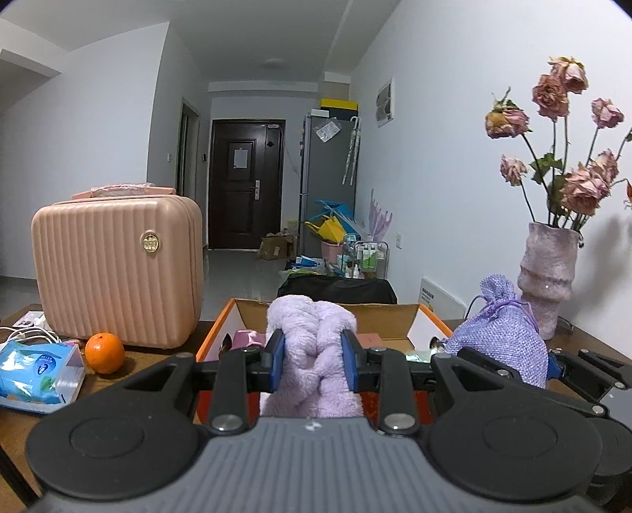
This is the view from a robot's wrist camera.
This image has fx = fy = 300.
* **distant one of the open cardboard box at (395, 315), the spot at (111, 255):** open cardboard box at (395, 315)
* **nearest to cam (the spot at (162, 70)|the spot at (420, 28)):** spot at (420, 28)
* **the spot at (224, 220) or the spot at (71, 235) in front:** spot at (71, 235)
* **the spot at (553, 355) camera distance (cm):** 14.0
